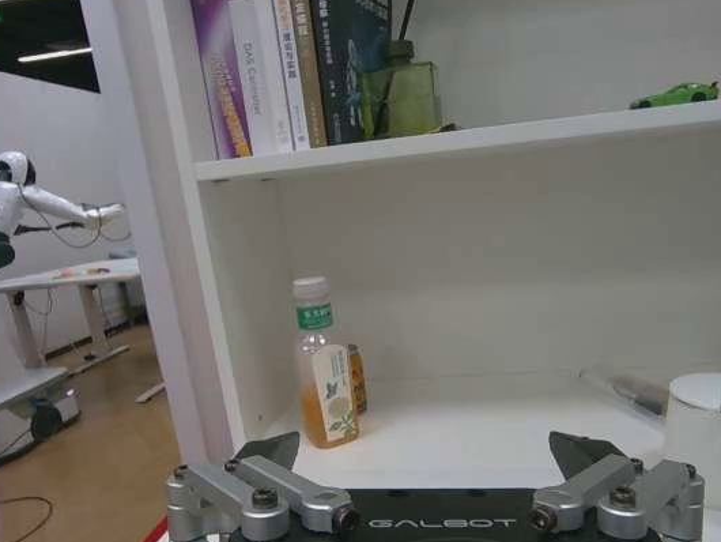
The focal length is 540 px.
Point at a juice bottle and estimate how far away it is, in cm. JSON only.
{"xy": [321, 353], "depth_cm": 61.8}
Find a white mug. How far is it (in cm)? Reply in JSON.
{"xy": [720, 421], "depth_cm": 44.2}
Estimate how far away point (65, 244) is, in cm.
417.8
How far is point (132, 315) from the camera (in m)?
5.10
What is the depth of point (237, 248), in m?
0.66
